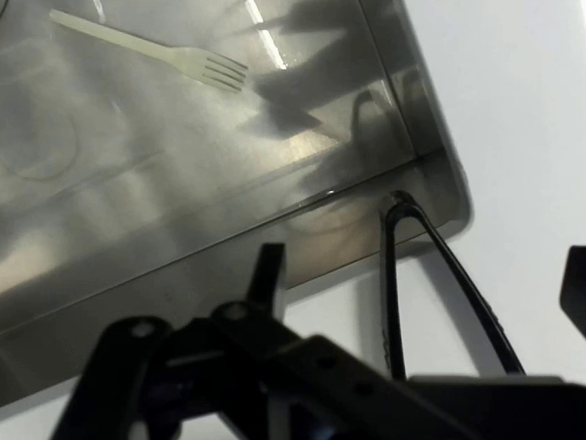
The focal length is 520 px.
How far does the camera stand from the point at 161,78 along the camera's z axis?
1.383 feet

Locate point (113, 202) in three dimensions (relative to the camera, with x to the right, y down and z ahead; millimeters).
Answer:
(-155, -15, 459)

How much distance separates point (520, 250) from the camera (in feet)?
0.920

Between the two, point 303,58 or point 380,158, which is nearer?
point 303,58

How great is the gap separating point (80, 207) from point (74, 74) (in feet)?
0.368

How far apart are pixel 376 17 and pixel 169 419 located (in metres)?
0.357

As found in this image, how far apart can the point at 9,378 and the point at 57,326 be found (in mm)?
78

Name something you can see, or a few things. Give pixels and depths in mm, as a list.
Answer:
- steel sink (84, 137): 440 mm
- pale fork (154, 48): 411 mm

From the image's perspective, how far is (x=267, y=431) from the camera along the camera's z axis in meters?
0.102

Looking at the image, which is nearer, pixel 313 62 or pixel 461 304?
pixel 461 304

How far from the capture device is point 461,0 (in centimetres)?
24.0

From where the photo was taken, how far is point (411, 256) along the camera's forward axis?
0.284m

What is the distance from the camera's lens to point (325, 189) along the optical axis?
0.455 meters

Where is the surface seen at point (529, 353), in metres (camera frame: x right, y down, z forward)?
(0.143, 0.081, 0.304)

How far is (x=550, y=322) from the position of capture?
296 millimetres

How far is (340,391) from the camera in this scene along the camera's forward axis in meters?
0.084

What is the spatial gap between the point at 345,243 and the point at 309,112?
0.145 meters

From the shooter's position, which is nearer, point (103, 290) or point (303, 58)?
point (303, 58)
